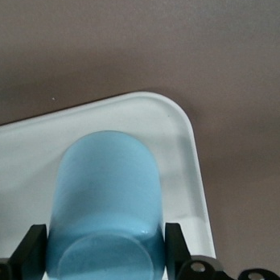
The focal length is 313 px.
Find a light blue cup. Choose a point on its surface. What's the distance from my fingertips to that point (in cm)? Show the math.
Where the fingertips would meet: pixel (105, 238), depth ≈ 16.4 cm
Light blue cup: pixel (105, 225), depth ≈ 13.3 cm
Ahead = object depth − fingertip depth = 13.3 − 16.4 = -3.1 cm
Right of the fingertips ≈ 0.2 cm
Down from the fingertips ≈ -1.7 cm
Distance = √(ahead² + right² + down²) = √((-3.1)² + 0.2² + (-1.7)²) = 3.5 cm
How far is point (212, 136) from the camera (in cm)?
21.8
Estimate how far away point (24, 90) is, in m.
0.200
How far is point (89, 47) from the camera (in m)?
0.195
